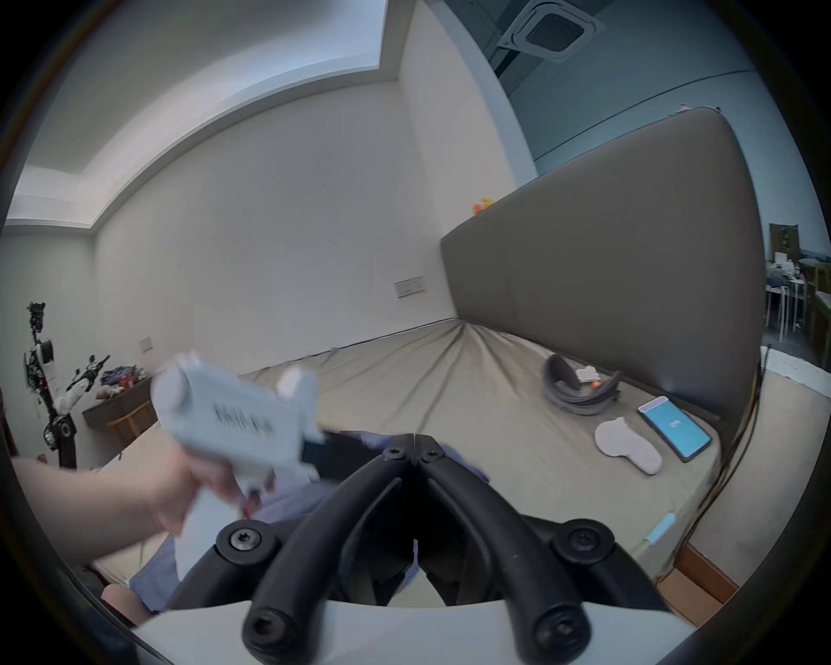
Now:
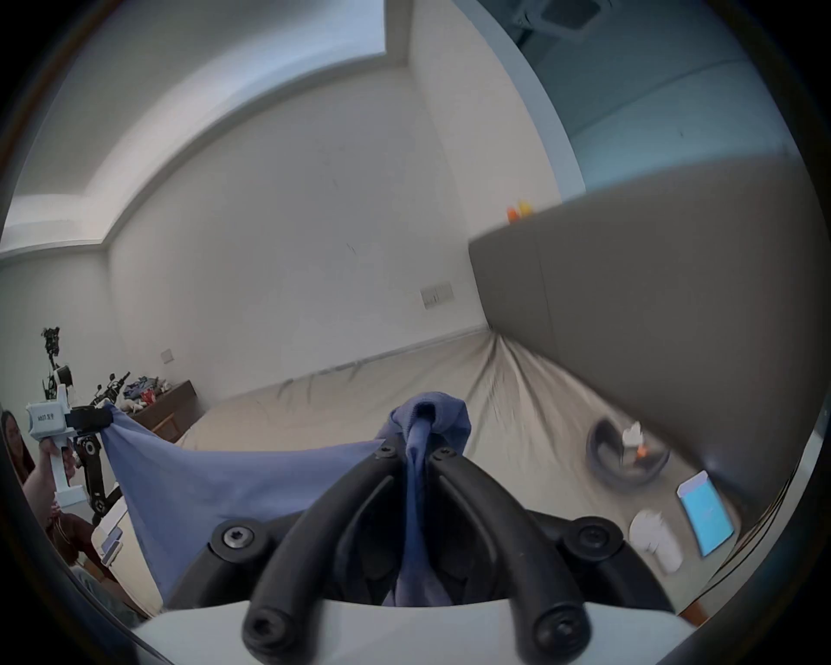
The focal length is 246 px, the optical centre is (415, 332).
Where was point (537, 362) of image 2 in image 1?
[500, 336]
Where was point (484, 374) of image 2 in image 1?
[451, 347]
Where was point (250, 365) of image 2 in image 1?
[229, 352]
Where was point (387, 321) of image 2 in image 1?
[362, 311]
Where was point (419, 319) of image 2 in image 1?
[393, 309]
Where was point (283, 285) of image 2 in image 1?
[266, 274]
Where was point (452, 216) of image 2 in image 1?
[426, 217]
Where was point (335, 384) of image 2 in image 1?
[312, 366]
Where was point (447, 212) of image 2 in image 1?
[422, 213]
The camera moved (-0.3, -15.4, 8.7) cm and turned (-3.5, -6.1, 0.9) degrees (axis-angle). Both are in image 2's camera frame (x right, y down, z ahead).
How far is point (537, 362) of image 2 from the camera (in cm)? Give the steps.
In image 1: (500, 336)
Lens distortion: too large to triangulate
Depth by eye: about 82.8 cm
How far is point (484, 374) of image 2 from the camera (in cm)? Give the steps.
In image 1: (451, 347)
Lens distortion: small
Without the rotation = (451, 347) rotated by (3.5, 6.1, -0.9) degrees = (478, 331)
Disparity in y = 331 - 374 = -43 px
Pixels from centre = 331 - 332 = -1 px
Depth = (focal length * move down - pixels from centre * move ahead) / disparity = (246 * (-15.4) - (-1) * 8.7) / (-43) = (-3788.4 - (-8.7)) / (-43) = -3779.7 / (-43) = 87.9 cm
